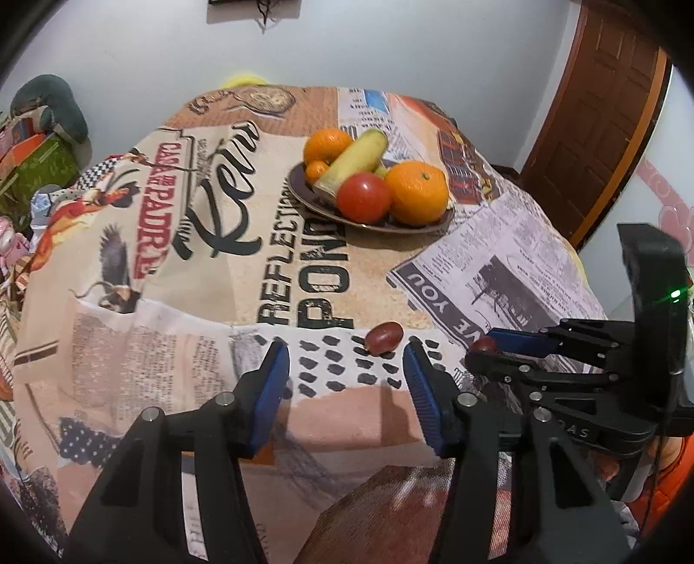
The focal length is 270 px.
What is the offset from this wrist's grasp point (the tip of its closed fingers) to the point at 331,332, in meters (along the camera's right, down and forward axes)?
(-0.011, 0.002, 0.053)

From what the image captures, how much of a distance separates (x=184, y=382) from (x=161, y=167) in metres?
0.285

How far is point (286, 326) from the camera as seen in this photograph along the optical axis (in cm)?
18.1

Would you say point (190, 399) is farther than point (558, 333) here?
No

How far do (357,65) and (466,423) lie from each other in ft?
4.737

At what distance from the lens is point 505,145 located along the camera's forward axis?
1643 millimetres

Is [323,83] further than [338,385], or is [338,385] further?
[323,83]

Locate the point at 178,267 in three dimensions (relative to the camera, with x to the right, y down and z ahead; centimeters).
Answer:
(-13.5, -0.9, 18.2)

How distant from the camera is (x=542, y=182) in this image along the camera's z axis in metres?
1.607

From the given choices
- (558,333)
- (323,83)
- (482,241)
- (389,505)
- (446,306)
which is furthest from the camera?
(323,83)

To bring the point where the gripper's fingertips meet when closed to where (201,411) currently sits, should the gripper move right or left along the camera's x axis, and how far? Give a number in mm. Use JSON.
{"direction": "left", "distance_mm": 45}

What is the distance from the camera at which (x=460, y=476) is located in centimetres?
4.6

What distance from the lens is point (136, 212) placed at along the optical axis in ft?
0.667

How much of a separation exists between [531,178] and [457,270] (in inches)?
85.76

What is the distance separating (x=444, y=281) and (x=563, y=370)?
0.521 feet

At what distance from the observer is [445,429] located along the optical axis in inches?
2.62

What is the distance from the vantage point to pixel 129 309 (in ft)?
0.564

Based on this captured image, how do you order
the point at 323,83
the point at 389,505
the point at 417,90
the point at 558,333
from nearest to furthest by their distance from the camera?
1. the point at 389,505
2. the point at 558,333
3. the point at 323,83
4. the point at 417,90

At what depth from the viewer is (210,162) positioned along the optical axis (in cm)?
26.9

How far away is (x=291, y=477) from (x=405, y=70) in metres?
1.580

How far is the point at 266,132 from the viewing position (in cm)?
36.9

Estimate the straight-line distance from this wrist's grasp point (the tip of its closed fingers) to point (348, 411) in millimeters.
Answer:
47

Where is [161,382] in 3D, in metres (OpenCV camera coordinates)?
(-0.116, 0.064, 0.127)

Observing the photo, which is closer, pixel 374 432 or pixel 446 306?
pixel 374 432

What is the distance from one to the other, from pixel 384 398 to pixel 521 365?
0.294 ft

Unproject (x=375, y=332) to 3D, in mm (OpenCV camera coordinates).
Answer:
(18, 35, 174)

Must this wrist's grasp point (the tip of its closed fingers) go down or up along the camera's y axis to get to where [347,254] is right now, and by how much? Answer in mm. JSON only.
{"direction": "up", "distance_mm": 56}
